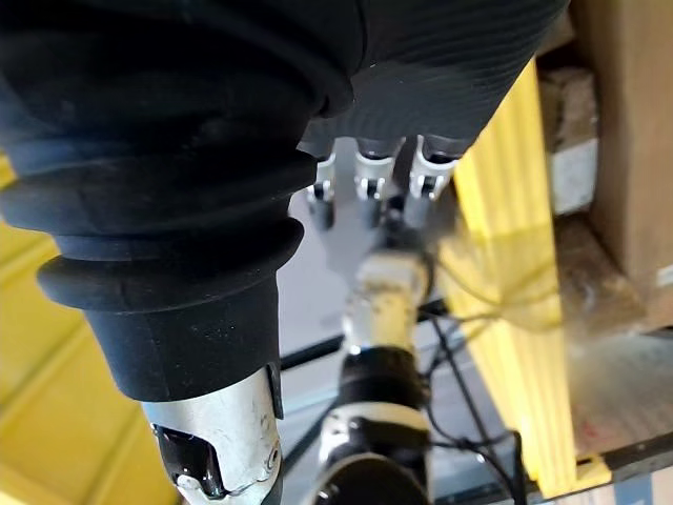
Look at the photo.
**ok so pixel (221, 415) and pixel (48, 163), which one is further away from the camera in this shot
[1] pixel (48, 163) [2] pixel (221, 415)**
2

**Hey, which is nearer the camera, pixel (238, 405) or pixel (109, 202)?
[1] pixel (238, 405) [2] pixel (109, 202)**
2

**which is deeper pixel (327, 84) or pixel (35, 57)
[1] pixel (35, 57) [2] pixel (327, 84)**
2

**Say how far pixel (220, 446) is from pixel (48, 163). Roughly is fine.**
3 inches

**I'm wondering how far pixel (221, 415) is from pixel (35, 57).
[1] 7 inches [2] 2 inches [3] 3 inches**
3

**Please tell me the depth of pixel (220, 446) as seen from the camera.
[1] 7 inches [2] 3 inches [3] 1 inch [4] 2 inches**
2

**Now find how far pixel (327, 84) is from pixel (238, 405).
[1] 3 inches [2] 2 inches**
1

